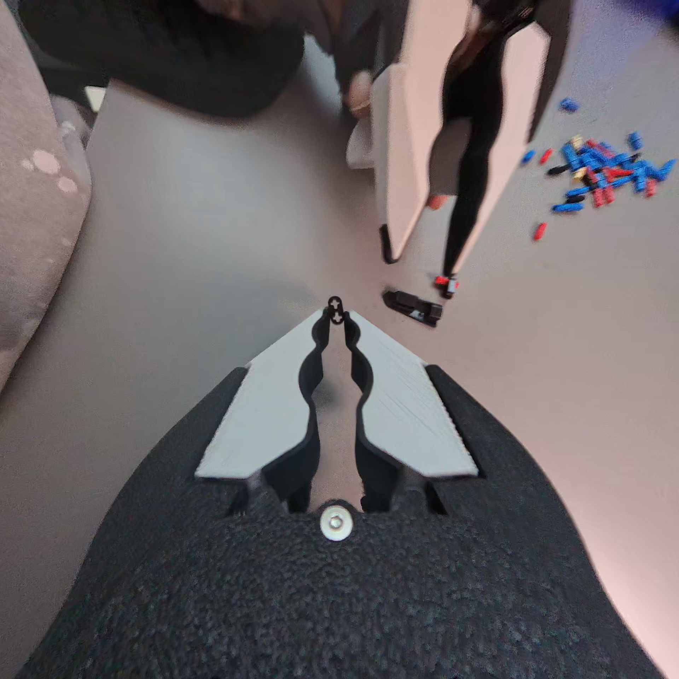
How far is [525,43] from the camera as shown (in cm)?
11.6

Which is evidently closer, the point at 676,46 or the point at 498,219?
the point at 498,219

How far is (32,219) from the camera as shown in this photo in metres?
0.139

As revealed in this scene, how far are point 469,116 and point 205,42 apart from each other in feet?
0.614

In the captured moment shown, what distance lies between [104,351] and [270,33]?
0.797 feet

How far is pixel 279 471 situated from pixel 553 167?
0.300m

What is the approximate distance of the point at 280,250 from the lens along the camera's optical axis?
0.598 feet

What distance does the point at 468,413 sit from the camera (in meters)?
0.079

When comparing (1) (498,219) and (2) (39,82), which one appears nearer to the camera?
(2) (39,82)

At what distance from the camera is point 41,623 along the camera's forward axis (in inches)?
4.76

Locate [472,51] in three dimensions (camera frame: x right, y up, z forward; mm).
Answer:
(61, 132, 130)

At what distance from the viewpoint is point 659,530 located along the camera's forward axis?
17.3 cm

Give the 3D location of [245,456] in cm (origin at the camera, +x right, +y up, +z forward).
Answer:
(-2.2, -2.7, 6.7)

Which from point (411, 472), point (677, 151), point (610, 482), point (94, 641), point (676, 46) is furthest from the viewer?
point (676, 46)

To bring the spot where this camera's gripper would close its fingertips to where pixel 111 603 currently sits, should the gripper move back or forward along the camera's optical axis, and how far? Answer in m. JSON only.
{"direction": "back", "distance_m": 0.110}

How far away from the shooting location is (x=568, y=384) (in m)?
0.189

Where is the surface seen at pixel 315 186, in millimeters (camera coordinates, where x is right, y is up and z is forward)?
(-17, 106, 198)

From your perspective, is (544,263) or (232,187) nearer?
(232,187)

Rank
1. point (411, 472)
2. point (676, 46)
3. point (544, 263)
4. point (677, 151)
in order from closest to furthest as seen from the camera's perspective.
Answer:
point (411, 472)
point (544, 263)
point (677, 151)
point (676, 46)

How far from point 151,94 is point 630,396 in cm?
38.7

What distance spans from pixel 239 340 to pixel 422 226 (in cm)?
14.8

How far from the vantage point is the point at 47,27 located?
0.608 feet

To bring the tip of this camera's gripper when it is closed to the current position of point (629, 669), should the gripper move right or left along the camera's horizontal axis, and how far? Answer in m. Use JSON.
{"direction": "right", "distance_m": 0.041}

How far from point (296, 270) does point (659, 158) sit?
0.349m

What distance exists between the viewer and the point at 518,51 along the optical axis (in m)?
0.116

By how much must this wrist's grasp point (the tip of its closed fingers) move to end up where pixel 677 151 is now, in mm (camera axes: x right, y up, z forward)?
(314, 160, 112)

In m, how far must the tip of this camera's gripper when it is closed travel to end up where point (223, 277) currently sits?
0.076
